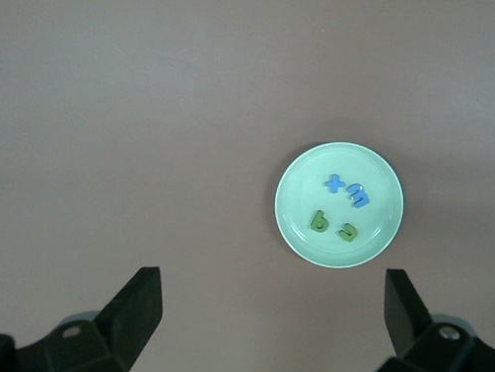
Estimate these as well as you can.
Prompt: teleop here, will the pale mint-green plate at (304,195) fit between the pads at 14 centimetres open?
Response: No.

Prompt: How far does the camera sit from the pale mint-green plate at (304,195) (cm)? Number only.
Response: 61.4

